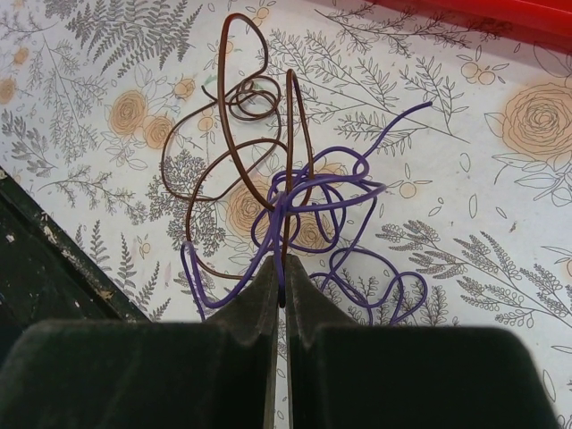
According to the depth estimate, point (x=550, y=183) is 17.6 centimeters from the camera.
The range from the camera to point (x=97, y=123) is 30.0 centimeters.
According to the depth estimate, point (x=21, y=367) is 3.2 centimeters from the camera.
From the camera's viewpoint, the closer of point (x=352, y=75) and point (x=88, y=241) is point (x=352, y=75).
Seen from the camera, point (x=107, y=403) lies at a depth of 3.0 centimeters.
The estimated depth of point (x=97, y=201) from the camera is 28.5 centimeters.
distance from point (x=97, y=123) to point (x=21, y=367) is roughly 31.6 centimeters
